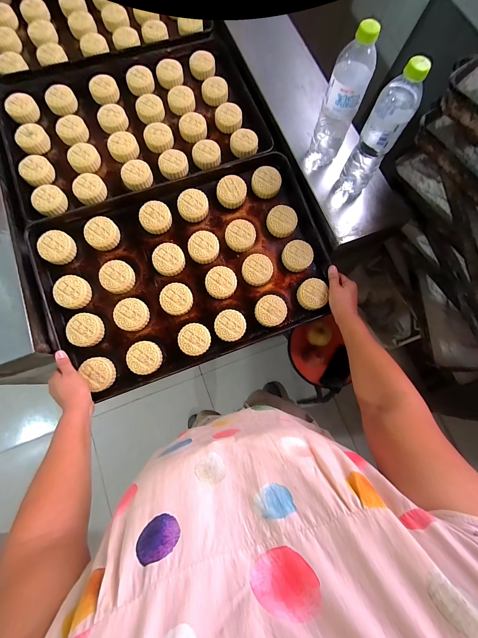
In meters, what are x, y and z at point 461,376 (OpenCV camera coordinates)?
(0.590, 0.153, 0.681)

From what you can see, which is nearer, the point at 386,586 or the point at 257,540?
the point at 386,586

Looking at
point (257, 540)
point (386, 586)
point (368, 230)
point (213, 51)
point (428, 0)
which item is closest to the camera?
point (386, 586)

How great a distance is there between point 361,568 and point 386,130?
0.57 m

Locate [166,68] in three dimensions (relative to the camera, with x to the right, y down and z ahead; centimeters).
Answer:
(-18.9, -65.1, 66.8)

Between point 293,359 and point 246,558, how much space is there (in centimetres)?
76.4

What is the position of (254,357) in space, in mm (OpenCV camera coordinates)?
(84, 210, 1388)

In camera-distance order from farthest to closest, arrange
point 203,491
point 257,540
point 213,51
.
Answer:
point 213,51, point 203,491, point 257,540

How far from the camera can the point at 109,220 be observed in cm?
54.7

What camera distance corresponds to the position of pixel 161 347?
55.0 centimetres

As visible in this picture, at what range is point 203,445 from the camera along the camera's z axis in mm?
299

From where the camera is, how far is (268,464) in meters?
0.26

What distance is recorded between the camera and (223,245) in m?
0.59

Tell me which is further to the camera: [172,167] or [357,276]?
[357,276]

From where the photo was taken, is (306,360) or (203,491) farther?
(306,360)

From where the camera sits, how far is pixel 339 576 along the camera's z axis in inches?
6.79

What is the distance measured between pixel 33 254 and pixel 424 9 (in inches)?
56.00

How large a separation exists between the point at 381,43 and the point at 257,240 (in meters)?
1.12

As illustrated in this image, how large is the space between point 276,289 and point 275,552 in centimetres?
46.1

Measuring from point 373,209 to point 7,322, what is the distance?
0.80 meters

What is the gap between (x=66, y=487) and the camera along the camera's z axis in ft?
1.12

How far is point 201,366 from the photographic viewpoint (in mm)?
1348

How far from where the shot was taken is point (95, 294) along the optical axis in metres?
0.56
